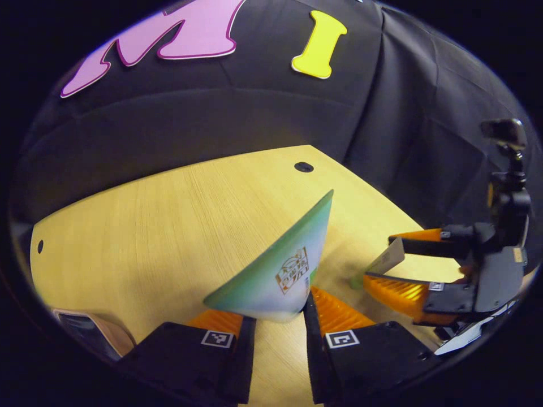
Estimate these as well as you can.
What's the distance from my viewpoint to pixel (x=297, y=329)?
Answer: 18.0 centimeters
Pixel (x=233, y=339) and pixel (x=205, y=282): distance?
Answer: 17.5 centimeters
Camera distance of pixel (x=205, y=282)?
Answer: 21.6 centimeters
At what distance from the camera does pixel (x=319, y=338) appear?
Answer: 6.4 centimeters
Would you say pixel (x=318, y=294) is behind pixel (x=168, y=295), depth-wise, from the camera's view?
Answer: nope
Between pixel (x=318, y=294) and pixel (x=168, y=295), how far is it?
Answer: 20.1 centimeters
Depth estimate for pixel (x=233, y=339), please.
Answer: 6.4 centimeters
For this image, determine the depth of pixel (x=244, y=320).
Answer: 8.6 centimeters
